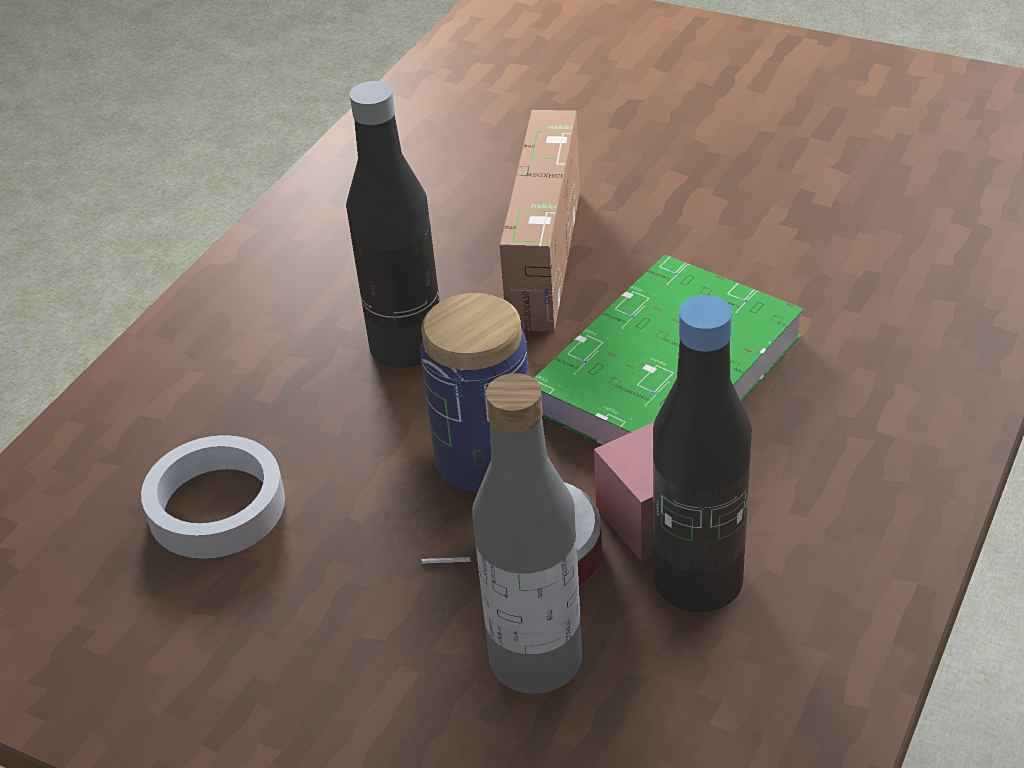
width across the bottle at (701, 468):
5.8 cm
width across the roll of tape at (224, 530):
9.6 cm
